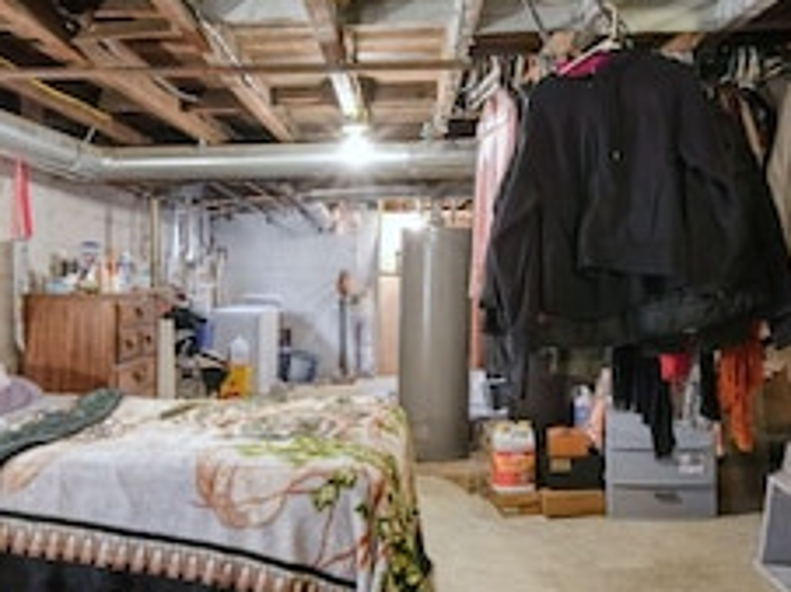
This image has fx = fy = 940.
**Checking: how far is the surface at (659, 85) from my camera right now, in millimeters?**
1776 mm.

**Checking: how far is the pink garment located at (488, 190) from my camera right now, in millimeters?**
2057 mm.

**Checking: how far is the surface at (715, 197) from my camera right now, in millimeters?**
1736 mm.

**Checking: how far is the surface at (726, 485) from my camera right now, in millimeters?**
3547 mm.

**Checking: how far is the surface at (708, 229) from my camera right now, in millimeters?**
1735 mm.

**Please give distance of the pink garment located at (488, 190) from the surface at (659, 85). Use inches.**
17.3 in.

